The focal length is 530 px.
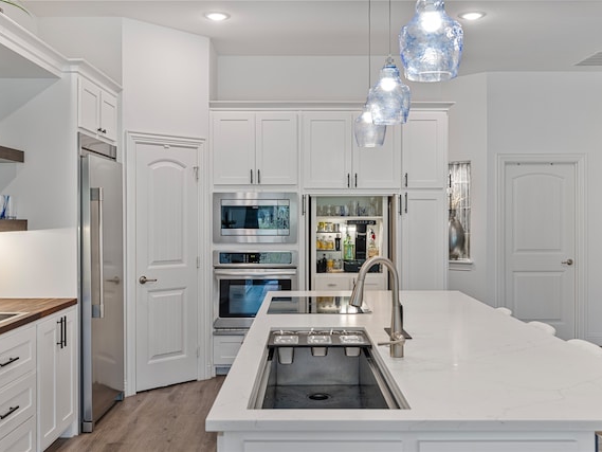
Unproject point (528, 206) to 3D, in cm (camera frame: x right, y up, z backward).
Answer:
(245, 21, -566)

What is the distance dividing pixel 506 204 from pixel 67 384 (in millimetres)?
4511

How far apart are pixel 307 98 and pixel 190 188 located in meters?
1.57

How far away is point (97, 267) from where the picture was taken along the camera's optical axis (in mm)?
3441

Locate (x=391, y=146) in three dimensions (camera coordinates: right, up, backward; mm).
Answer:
(800, 697, -4628)

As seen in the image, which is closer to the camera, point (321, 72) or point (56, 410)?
point (56, 410)

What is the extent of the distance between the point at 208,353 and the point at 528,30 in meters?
3.78

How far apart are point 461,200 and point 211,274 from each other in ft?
9.08

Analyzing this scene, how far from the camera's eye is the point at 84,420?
335 cm

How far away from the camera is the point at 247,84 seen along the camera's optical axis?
5.18 metres

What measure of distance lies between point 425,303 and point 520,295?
310 cm

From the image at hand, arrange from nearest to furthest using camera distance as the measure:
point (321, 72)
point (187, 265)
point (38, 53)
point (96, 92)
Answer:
point (38, 53), point (96, 92), point (187, 265), point (321, 72)

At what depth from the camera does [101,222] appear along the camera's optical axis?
3.46 m

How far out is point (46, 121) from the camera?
10.7 ft

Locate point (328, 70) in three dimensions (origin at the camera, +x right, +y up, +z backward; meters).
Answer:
(0.27, 1.54, -5.21)

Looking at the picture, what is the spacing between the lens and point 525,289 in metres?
5.64

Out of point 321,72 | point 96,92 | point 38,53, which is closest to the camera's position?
point 38,53

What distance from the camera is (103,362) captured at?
3546mm

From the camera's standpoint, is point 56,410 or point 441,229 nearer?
point 56,410

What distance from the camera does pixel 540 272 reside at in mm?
5652

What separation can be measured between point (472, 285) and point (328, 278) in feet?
5.66

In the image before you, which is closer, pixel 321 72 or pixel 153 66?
pixel 153 66

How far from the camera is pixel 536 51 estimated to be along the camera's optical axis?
190 inches
